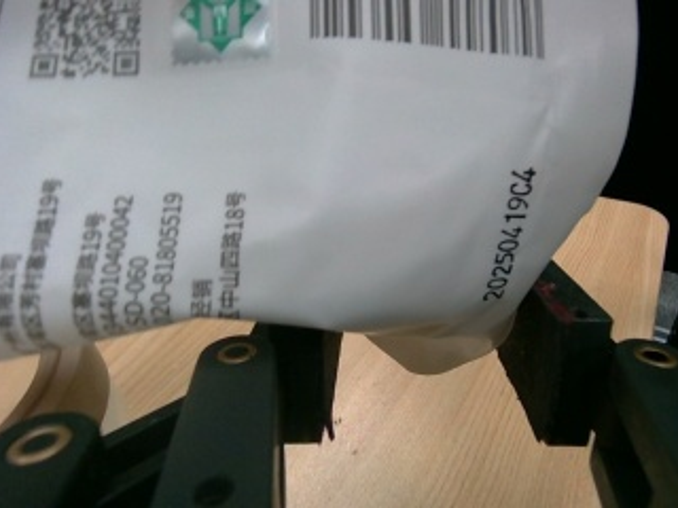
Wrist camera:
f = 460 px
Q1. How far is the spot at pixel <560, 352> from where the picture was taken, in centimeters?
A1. Looks like 6.6 centimeters.

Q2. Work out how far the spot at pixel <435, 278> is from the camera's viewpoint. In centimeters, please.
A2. That's 6.0 centimeters.

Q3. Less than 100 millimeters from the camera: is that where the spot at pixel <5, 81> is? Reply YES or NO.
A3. YES

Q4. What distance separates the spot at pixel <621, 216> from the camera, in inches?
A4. Somewhere near 11.9 inches.

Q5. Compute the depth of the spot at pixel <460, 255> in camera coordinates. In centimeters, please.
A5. It's about 5.9 centimeters away.

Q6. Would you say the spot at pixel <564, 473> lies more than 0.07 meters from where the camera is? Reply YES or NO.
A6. YES

